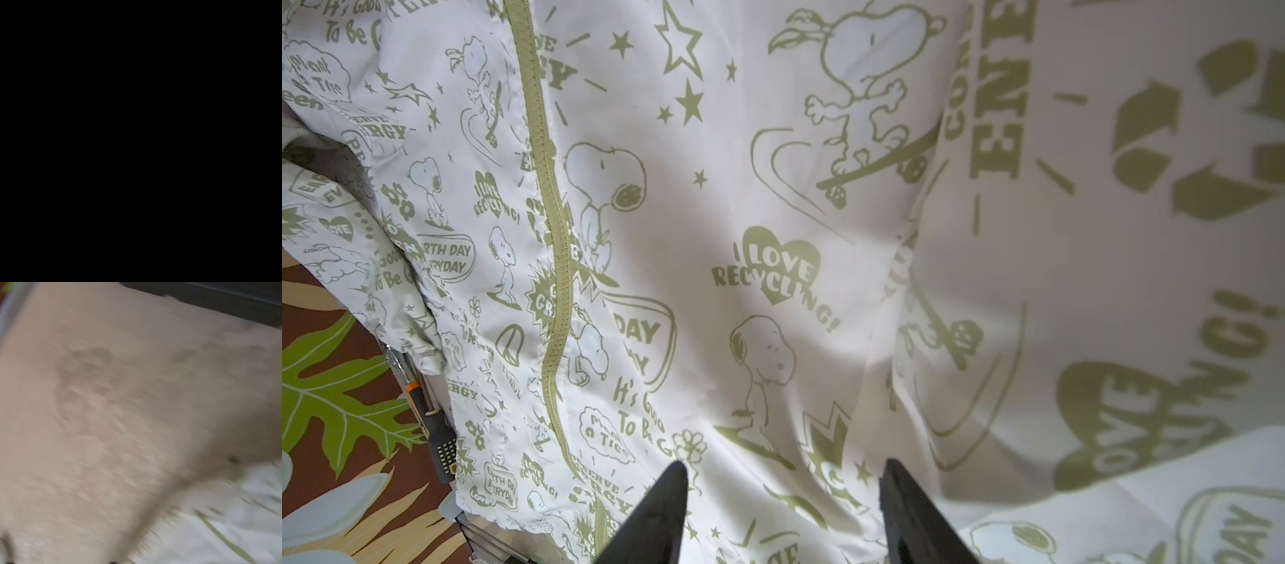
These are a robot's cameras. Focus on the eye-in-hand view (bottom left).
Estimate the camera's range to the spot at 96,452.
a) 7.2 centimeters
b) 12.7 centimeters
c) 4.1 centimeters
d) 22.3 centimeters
d
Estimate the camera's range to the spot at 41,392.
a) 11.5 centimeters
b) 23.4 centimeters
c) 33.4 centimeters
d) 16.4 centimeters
b
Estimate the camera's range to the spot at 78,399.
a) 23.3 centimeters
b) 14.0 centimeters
a
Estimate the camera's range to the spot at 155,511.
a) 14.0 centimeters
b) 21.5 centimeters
b
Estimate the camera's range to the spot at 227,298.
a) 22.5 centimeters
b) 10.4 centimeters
a
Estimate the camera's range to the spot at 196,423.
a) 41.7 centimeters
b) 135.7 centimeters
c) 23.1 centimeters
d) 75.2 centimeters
c
